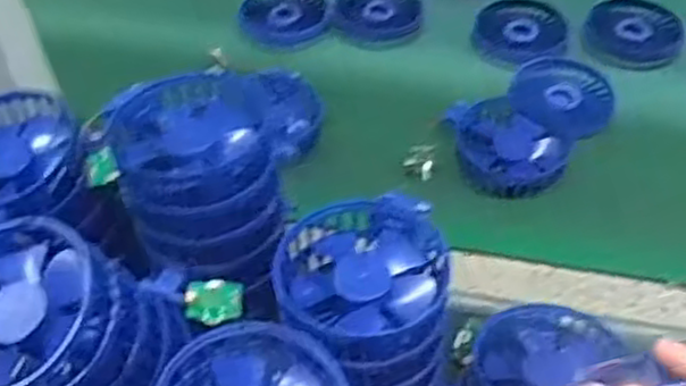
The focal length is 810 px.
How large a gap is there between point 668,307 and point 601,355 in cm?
9.1

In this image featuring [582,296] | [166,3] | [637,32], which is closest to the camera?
[582,296]

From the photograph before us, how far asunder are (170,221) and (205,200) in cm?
2.5

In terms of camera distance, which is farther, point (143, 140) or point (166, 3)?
point (166, 3)

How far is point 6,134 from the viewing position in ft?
1.602

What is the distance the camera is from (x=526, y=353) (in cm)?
51.4

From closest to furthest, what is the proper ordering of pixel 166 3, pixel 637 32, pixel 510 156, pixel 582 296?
pixel 582 296 < pixel 510 156 < pixel 637 32 < pixel 166 3

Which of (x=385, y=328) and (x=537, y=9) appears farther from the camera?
(x=537, y=9)

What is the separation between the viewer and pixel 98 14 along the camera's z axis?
3.398 ft

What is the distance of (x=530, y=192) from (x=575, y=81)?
0.420 ft

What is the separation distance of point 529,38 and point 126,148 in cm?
42.2

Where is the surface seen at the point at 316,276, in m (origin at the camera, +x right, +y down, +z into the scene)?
(-0.014, 0.044, 0.424)

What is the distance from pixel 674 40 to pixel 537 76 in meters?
0.143

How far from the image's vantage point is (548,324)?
0.523 m

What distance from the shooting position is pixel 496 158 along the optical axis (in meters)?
0.642

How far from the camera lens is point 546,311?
0.530 meters

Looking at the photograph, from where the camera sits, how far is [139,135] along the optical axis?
0.492 meters

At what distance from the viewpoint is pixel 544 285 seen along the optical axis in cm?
58.1

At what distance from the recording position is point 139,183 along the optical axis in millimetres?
471

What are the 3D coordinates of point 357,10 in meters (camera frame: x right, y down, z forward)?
(0.013, -0.174, 0.775)

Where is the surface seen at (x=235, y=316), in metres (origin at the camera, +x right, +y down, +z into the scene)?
(-0.062, 0.071, 0.466)

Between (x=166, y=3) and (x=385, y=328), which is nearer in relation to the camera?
(x=385, y=328)
